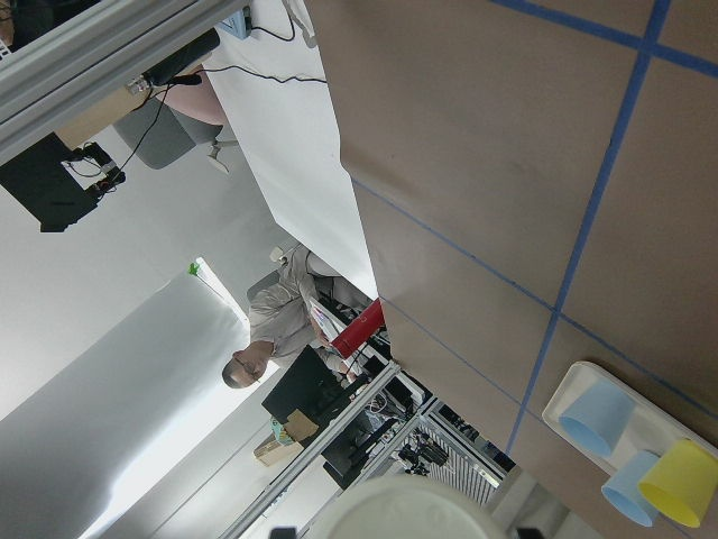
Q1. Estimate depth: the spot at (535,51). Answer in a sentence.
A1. The distance from the camera to the spot at (535,51) is 43.8 cm.

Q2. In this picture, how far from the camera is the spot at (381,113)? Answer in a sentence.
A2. The distance from the camera to the spot at (381,113) is 67.9 cm.

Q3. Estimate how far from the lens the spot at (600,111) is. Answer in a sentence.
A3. From the viewpoint of this photo, the spot at (600,111) is 43.1 cm away.

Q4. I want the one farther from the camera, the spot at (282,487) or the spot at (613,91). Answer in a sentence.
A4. For the spot at (282,487) versus the spot at (613,91), the deeper object is the spot at (282,487).

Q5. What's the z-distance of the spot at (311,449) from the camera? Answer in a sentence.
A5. From the look of it, the spot at (311,449) is 144.2 cm from the camera.

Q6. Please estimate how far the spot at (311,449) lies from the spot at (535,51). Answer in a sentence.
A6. The spot at (535,51) lies at a distance from the spot at (311,449) of about 125.0 cm.

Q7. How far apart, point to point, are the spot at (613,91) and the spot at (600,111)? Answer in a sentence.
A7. The estimated distance from the spot at (600,111) to the spot at (613,91) is 2.3 cm.

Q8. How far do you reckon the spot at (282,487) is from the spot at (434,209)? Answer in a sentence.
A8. Between the spot at (282,487) and the spot at (434,209), the distance is 100.4 cm.

